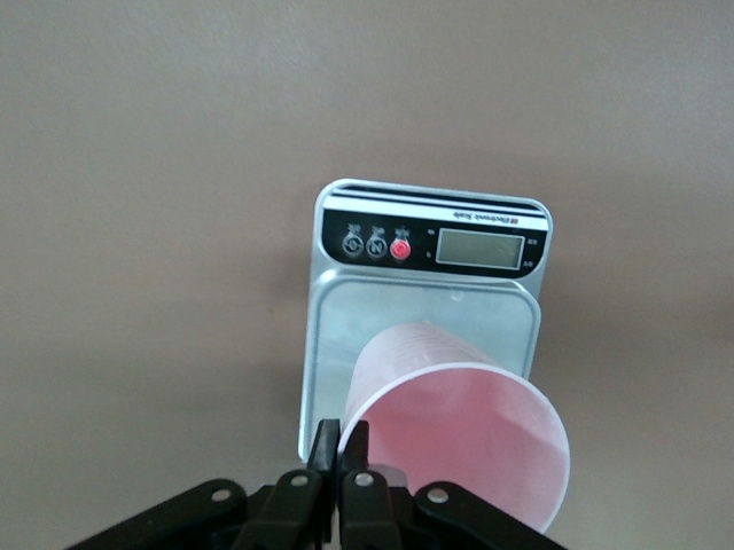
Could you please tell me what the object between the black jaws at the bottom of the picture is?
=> It is a pink cup.
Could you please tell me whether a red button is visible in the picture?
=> Yes, there is.
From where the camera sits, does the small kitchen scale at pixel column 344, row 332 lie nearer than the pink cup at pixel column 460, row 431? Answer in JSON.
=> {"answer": false}
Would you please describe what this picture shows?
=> A black gripper holds a pink cup, tilted so its open end faces the camera, over a silver electronic scale on a plain brownish surface.
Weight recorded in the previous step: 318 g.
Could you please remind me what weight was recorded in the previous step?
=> The recorded weight was 318 g.
